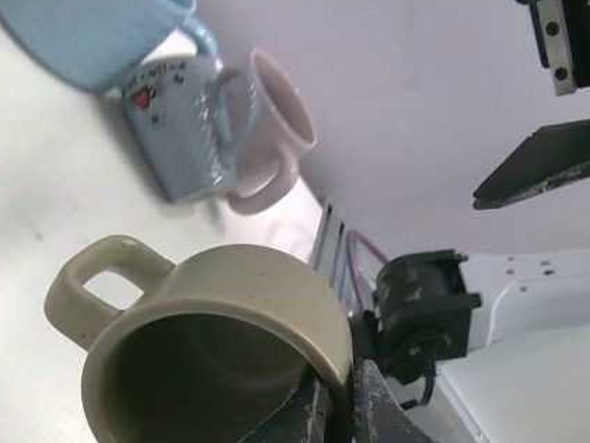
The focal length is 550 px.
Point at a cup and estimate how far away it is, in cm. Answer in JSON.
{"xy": [88, 18], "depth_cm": 32.0}
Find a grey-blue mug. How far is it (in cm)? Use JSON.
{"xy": [175, 103], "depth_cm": 36.2}
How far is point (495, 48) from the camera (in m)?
0.615
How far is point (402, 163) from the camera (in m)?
0.701
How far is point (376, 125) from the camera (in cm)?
67.6
